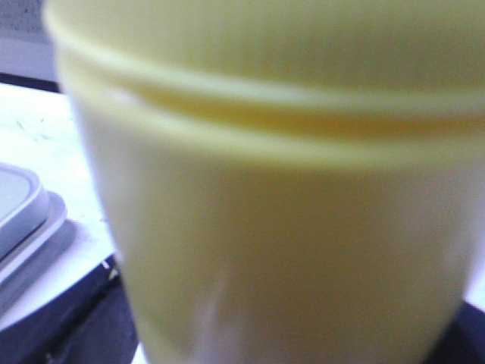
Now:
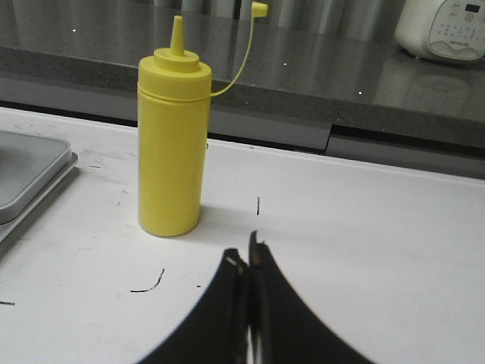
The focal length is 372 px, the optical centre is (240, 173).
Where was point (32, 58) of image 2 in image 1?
out of view
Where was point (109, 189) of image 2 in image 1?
hidden
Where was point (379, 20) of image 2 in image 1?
out of view
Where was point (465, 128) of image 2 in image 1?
out of view
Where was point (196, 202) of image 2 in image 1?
out of view
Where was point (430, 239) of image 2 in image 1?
out of view
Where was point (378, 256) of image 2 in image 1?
out of view
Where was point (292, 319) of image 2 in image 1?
on the gripper
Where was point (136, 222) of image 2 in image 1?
out of view
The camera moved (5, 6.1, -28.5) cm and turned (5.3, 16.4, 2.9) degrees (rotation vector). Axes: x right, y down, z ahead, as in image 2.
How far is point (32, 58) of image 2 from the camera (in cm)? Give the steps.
Same point in image 1: out of view, so can't triangulate
Depth by eye ~ 53.5 cm
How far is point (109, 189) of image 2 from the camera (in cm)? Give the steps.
Same point in image 1: hidden, so can't triangulate
Depth by eye ~ 43.4 cm
